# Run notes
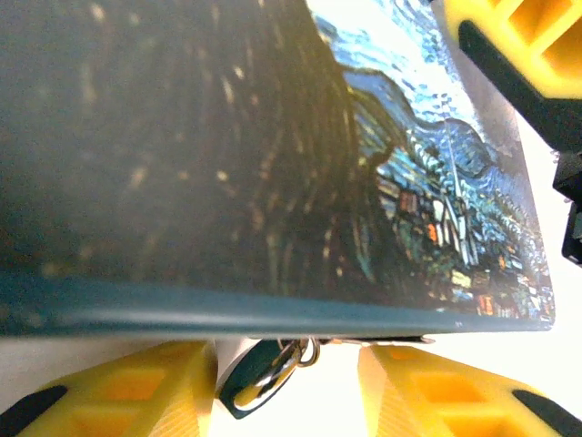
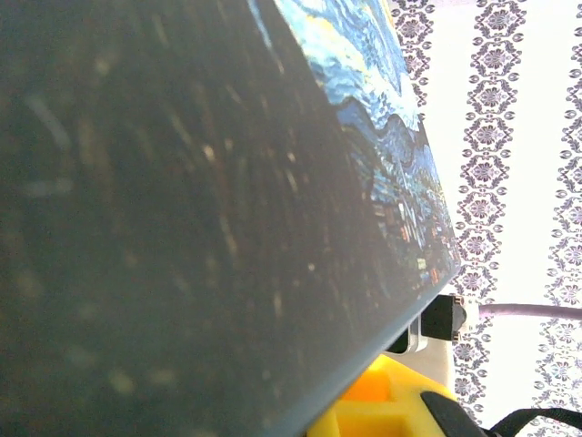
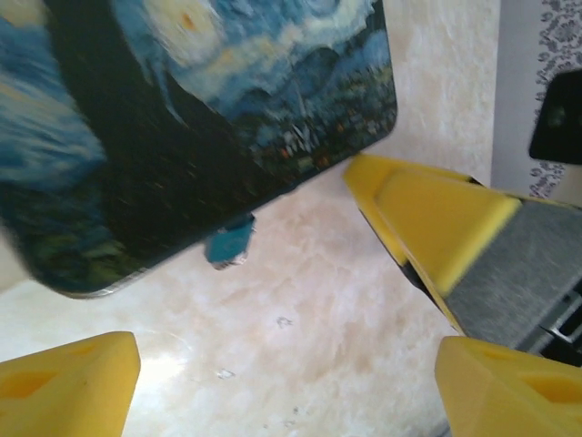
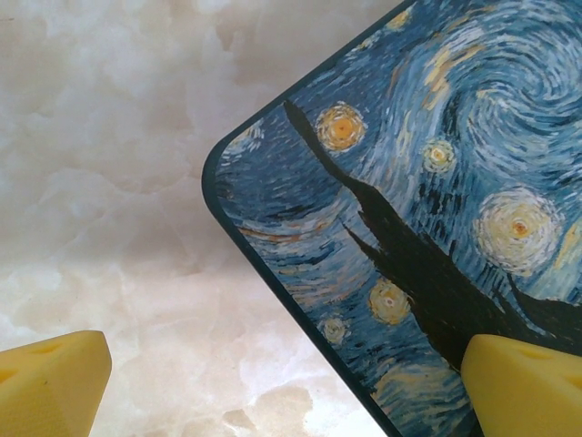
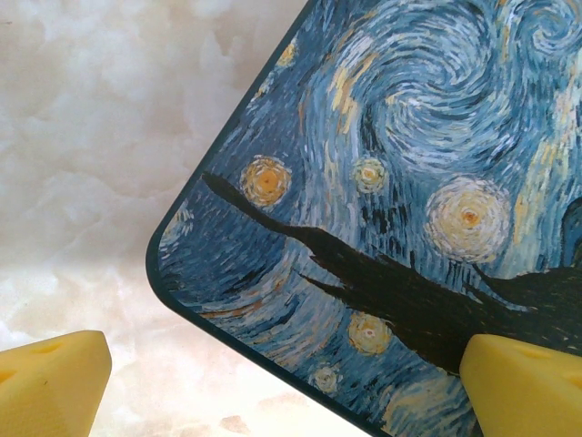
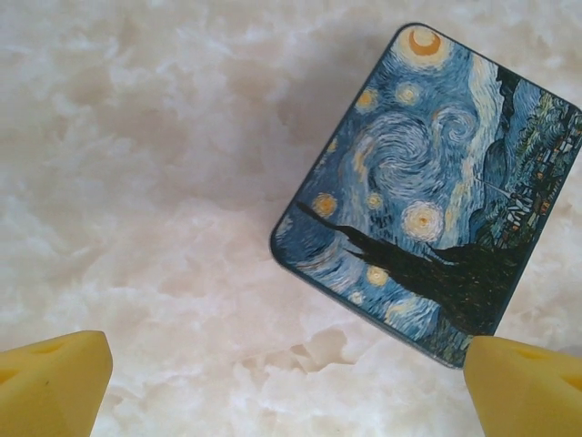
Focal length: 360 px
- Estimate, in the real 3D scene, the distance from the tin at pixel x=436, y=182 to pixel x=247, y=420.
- 7.8 inches
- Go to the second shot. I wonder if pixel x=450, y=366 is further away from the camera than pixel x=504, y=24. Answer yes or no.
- No
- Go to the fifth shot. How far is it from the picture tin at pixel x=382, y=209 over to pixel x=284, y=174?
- 1.1 inches
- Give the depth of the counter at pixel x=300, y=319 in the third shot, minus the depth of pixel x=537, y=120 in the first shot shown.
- 7.0 inches
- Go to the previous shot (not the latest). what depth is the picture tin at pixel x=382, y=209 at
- 3.6 inches
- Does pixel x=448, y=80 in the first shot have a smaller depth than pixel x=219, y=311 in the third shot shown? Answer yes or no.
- Yes
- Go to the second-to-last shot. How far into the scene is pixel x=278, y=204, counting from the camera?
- 3.6 inches
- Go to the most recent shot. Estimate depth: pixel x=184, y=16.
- 12.0 inches
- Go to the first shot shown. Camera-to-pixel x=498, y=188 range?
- 3.5 inches
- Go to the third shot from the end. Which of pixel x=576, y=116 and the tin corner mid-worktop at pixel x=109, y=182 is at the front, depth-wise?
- Pixel x=576, y=116
